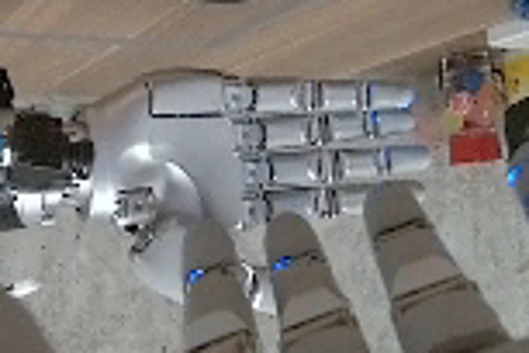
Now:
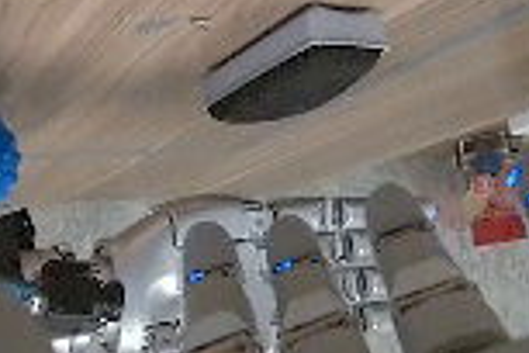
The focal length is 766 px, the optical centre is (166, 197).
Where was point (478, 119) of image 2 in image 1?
[456, 27]
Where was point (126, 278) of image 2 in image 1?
[99, 140]
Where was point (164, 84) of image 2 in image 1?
out of view
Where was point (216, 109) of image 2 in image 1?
out of view
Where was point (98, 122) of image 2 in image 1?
[72, 0]
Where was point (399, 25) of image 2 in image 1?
out of view
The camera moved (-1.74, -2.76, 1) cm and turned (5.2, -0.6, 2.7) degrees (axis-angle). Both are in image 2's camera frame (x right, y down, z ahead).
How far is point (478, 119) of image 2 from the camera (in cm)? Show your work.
In image 1: (456, 27)
Lens distortion: small, but non-square pixels can throw off triangulation
Estimated depth ≈ 72.2 cm
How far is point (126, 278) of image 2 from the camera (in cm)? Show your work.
In image 1: (99, 140)
Lens distortion: small, but non-square pixels can throw off triangulation
Estimated depth ≈ 41.3 cm
